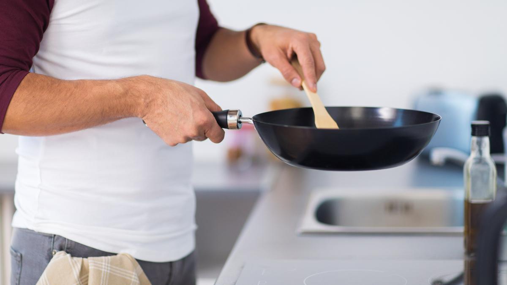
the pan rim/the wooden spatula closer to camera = the pan rim
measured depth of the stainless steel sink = 197 centimeters
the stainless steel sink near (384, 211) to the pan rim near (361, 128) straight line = 86 centimeters
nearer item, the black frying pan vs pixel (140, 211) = the black frying pan
